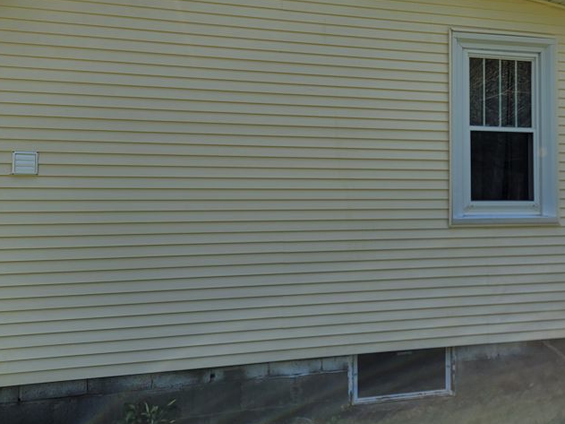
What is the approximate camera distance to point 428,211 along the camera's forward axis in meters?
4.84

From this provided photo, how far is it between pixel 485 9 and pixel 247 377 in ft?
12.0

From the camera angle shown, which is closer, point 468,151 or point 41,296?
point 41,296

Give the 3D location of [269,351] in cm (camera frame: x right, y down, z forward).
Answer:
(-10, 106, 455)

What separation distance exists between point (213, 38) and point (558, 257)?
352 centimetres

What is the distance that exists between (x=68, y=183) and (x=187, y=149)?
0.86 m

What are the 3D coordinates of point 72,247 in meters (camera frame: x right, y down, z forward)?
(-1.45, 0.24, 4.12)

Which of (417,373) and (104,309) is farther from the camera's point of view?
(417,373)

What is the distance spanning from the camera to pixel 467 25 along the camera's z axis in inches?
192

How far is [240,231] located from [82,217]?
113cm

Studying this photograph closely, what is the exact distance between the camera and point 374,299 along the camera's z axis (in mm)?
4766

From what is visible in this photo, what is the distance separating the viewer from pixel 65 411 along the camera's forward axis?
422 cm

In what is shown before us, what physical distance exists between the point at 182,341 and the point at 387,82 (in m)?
2.57

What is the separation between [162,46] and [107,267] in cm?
164

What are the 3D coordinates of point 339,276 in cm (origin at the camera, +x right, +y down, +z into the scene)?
(45, 51, 468)

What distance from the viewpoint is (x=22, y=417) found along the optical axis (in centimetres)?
415

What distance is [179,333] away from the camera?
4355 mm

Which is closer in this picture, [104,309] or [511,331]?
[104,309]

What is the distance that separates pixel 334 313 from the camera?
184 inches

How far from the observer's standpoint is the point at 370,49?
4.66 m

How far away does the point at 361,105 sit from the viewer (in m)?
4.65
